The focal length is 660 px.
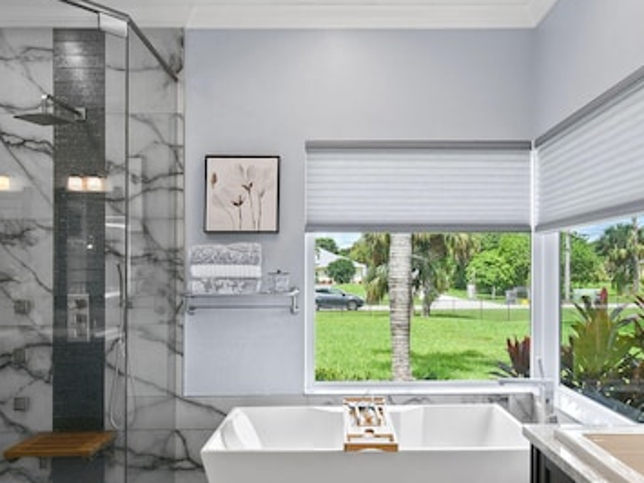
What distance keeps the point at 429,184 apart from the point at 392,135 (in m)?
0.34

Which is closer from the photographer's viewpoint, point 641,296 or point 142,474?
point 641,296

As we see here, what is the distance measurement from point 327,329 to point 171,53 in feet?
5.80

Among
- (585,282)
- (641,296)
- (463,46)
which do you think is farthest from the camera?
(463,46)

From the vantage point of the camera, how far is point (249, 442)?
3389mm

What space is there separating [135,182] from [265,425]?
4.66 feet

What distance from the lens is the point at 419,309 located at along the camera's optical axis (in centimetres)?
386

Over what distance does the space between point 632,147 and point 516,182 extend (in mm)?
1195

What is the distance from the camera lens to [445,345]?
385cm

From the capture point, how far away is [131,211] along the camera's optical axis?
10.8ft

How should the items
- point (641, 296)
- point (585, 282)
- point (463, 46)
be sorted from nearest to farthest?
point (641, 296) → point (585, 282) → point (463, 46)

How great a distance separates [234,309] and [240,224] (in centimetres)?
48

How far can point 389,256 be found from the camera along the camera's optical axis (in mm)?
3868

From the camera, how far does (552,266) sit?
362 centimetres

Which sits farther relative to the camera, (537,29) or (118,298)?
(537,29)

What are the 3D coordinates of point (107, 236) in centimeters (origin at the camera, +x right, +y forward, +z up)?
(-94, 304, 1)

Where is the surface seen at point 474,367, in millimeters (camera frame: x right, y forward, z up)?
(905, 3834, -748)

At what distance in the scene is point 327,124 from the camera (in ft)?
12.4

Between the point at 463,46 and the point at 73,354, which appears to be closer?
the point at 73,354

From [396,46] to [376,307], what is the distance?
4.87ft

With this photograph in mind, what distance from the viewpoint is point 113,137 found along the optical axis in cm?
311

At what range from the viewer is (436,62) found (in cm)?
378

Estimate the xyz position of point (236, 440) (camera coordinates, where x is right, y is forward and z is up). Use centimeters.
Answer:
(-42, 325, -98)
